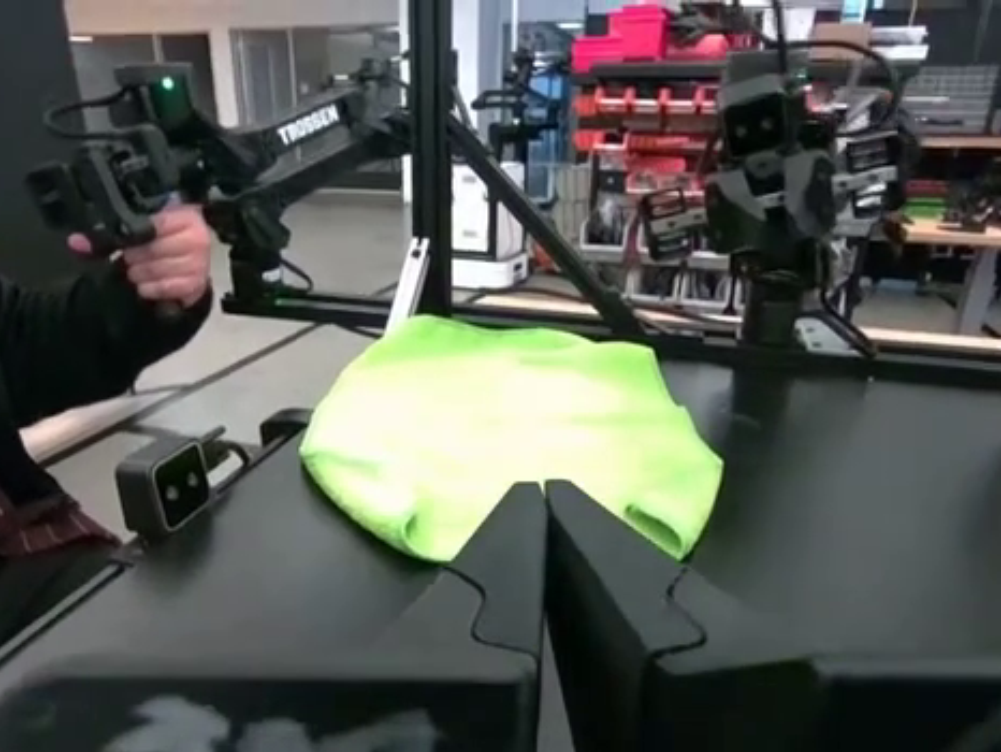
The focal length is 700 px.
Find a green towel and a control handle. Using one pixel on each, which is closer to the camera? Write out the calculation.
Green towel: pixel (512, 432), depth ≈ 52.7 cm
Control handle: pixel (170, 310), depth ≈ 64.8 cm
Compare the depths: 52.7 < 64.8
Closer: green towel
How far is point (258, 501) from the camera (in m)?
0.442
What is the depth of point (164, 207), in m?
0.598
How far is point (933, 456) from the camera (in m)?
0.508
